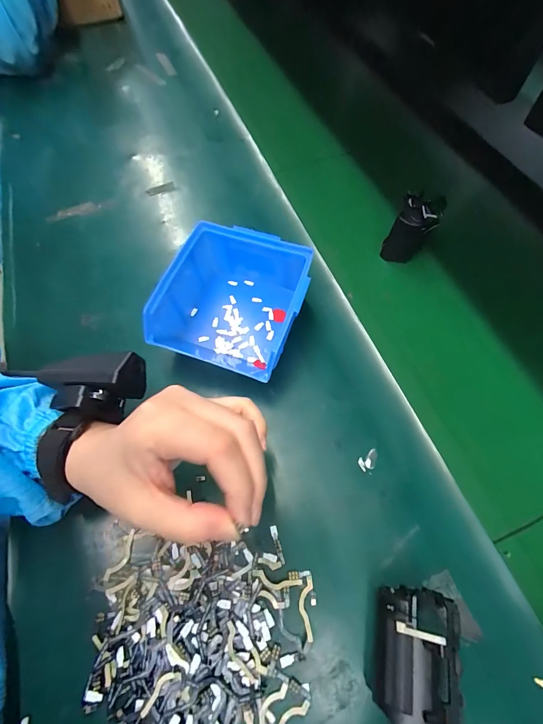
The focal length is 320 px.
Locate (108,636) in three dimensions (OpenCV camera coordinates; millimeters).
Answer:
(-116, 195, 230)

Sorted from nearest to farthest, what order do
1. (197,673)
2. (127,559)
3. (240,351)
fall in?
(197,673) → (127,559) → (240,351)

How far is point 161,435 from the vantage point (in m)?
0.16

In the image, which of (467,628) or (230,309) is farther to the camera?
(230,309)

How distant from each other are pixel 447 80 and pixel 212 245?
1.450 feet

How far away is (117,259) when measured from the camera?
39.8 cm

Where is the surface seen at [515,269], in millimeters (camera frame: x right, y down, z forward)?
(426, -162, 568)

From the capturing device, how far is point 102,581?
246mm

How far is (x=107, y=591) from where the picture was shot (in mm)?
241

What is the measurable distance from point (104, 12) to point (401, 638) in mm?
1296

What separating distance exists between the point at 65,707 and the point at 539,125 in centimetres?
78.4

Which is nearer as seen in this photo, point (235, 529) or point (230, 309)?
point (235, 529)

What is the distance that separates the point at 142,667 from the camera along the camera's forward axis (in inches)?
8.80

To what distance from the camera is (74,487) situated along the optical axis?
204mm

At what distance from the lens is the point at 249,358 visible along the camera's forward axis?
0.33 meters

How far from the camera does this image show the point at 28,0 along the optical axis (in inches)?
23.14

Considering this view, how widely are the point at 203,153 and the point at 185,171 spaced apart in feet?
0.16

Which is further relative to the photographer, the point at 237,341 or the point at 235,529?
the point at 237,341

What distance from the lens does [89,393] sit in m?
0.21

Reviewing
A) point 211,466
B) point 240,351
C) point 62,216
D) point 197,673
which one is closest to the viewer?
point 211,466

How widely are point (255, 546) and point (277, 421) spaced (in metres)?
0.10

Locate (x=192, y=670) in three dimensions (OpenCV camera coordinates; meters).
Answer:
(-0.053, 0.206, 0.217)

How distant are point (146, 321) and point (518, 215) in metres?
0.60
